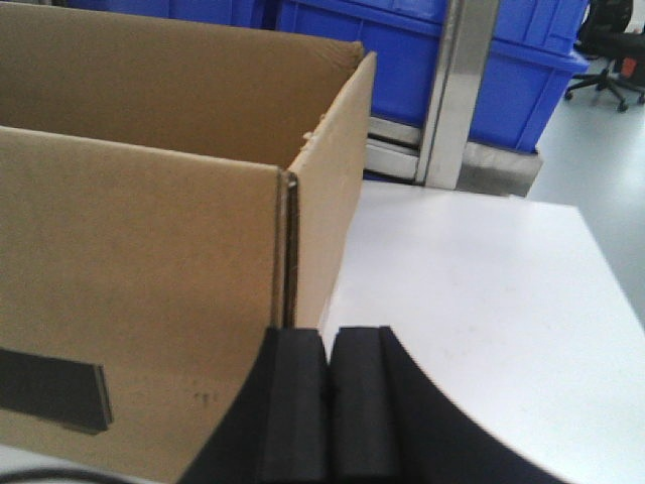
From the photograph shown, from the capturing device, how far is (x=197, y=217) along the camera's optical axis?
21.6 centimetres

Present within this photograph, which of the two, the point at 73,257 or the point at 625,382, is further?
the point at 625,382

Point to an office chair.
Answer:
(615, 51)

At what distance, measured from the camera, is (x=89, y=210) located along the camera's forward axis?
223mm

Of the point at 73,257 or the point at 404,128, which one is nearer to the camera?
the point at 73,257

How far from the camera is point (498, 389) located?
452 millimetres

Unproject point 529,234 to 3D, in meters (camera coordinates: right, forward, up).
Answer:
(0.286, 0.683, -0.012)

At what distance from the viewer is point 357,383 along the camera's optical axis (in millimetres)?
89

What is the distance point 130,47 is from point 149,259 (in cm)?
32.7

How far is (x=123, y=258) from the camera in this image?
23.4 cm

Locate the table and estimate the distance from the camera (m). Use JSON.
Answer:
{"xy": [484, 292], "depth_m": 0.568}

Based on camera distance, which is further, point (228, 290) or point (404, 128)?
point (404, 128)

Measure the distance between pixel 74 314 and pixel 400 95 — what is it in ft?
2.05

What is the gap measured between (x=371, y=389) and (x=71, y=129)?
1.766 ft

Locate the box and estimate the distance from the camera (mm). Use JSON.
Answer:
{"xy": [152, 232], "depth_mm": 224}

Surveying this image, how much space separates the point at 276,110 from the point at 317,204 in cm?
24.4

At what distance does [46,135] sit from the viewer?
0.682 ft

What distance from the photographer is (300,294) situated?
0.829 ft

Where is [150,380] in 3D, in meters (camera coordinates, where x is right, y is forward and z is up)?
(-0.095, 0.277, -0.086)

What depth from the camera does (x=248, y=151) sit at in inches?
19.97
